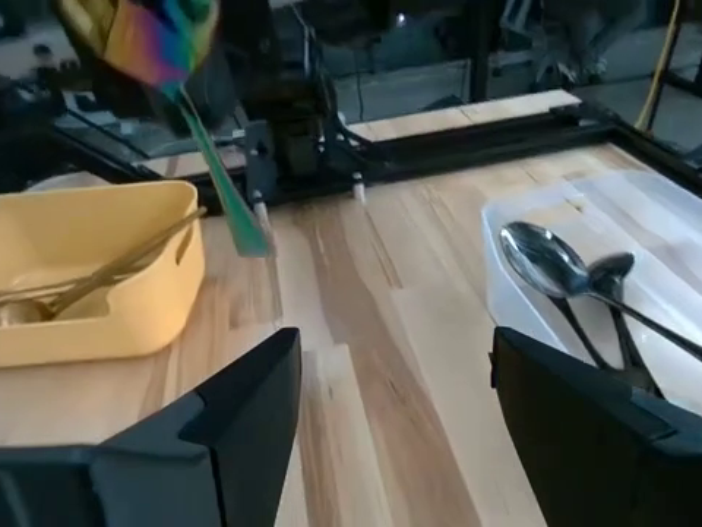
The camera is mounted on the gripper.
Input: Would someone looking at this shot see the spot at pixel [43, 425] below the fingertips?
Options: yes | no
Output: yes
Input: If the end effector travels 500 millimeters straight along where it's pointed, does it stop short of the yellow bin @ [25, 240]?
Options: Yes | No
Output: No
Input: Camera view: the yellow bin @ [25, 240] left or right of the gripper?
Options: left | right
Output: left
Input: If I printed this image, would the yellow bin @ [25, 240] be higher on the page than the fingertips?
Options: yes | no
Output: yes
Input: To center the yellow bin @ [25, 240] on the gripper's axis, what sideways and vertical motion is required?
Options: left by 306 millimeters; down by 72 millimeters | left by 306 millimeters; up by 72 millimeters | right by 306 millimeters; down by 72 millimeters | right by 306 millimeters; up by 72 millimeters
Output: left by 306 millimeters; down by 72 millimeters
